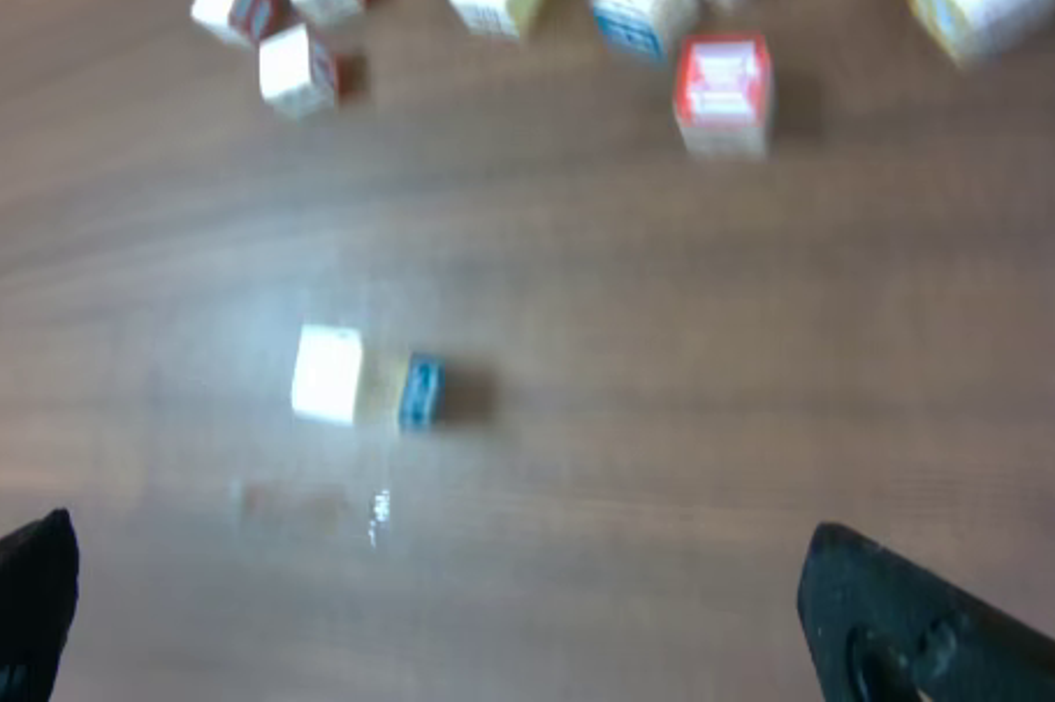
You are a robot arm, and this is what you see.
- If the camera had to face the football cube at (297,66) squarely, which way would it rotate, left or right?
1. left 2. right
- 1
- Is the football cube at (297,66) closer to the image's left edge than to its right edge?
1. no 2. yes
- 2
